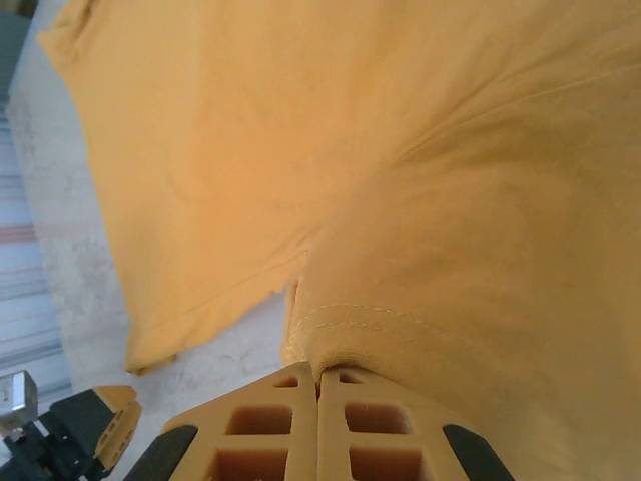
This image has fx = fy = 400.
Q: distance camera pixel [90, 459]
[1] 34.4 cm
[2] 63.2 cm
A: [1]
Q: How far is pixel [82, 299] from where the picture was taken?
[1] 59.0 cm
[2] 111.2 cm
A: [1]
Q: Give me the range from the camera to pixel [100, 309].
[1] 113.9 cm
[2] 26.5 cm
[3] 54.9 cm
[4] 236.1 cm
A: [3]
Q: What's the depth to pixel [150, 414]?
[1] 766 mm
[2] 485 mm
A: [2]
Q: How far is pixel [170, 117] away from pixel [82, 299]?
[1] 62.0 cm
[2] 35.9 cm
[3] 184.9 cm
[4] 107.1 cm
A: [2]
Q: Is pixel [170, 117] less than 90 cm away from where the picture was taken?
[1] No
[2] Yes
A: [2]
